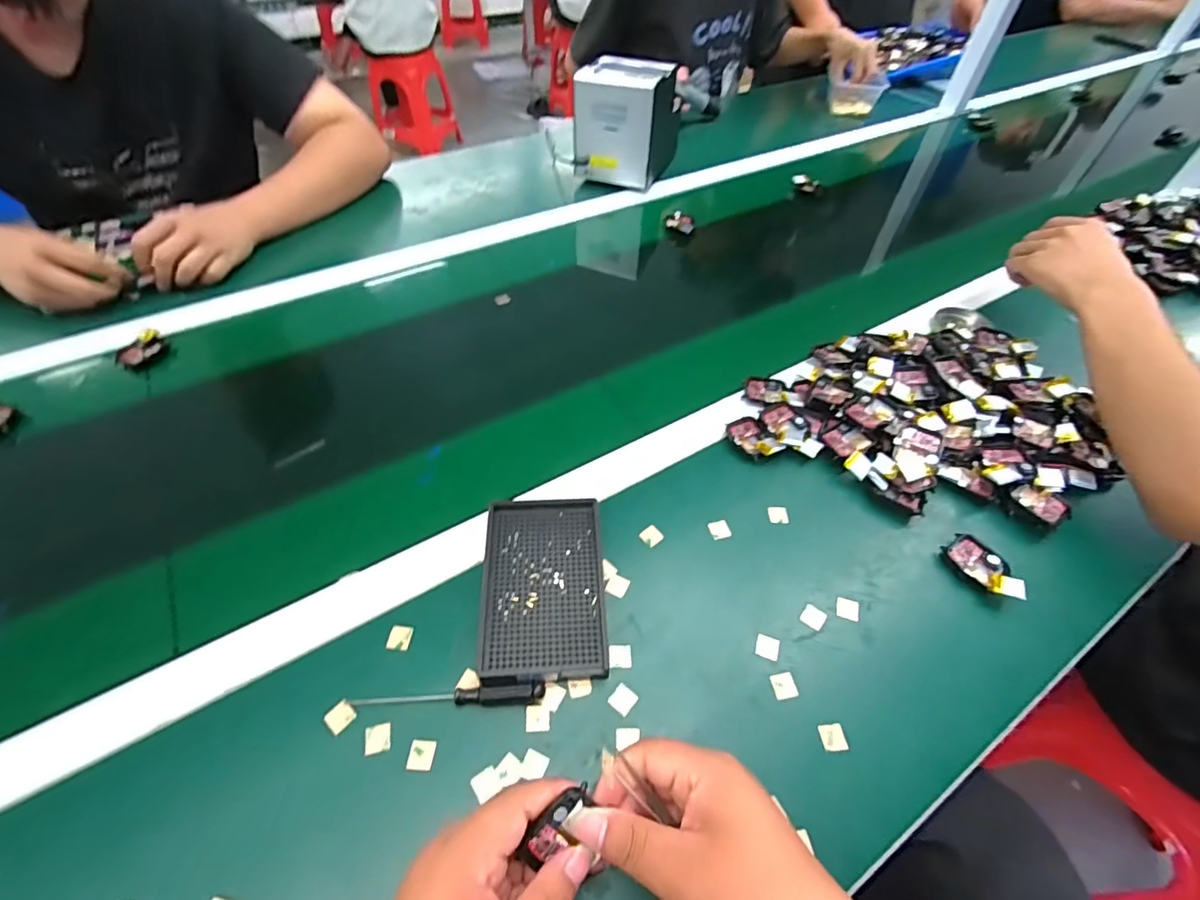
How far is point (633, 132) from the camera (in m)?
0.767
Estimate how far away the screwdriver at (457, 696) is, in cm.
34.3
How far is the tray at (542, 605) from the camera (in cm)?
39.3
